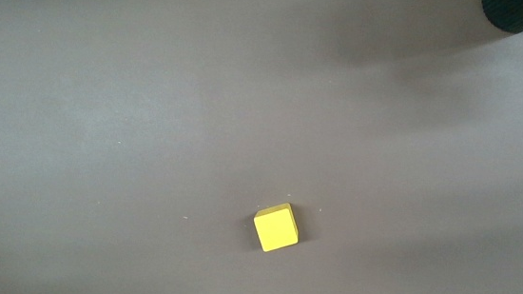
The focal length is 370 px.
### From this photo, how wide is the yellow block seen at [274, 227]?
5.3 cm

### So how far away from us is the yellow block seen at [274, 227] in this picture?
48.8 cm

